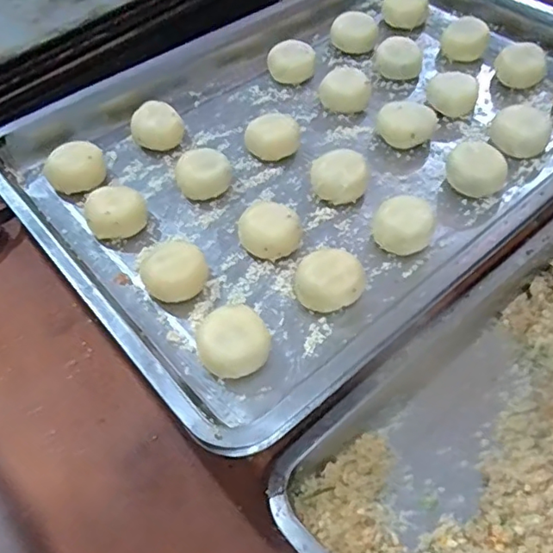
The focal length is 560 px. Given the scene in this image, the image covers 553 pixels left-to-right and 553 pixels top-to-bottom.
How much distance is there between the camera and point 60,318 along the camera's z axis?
0.484 m

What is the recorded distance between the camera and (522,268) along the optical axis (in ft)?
1.467

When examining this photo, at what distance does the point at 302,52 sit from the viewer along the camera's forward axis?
627 mm

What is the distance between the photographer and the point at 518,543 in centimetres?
35.2

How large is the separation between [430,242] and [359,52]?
321 mm

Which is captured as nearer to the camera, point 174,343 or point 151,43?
point 174,343

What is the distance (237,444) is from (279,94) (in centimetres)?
42.3

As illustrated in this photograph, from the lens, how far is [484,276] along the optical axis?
43.2 cm

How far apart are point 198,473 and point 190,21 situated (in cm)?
64.1

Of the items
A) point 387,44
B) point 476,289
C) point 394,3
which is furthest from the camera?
point 394,3

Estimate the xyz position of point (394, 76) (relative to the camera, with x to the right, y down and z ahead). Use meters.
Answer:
(0.133, -0.225, 0.627)

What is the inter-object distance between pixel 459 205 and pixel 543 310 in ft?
0.389

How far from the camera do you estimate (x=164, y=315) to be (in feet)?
1.444

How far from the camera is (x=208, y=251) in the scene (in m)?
0.477

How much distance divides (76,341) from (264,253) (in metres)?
0.176

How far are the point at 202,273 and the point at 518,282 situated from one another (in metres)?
0.257

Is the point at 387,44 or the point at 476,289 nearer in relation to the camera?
the point at 476,289

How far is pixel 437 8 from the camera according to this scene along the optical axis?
0.728m

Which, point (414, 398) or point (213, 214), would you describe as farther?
point (213, 214)

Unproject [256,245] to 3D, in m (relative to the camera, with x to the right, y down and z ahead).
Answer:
(-0.017, -0.026, 0.461)

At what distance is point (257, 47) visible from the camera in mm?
661

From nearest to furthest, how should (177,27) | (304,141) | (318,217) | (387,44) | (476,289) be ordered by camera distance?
(476,289) → (318,217) → (304,141) → (387,44) → (177,27)

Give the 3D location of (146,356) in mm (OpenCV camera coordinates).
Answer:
(-87, 53, 374)
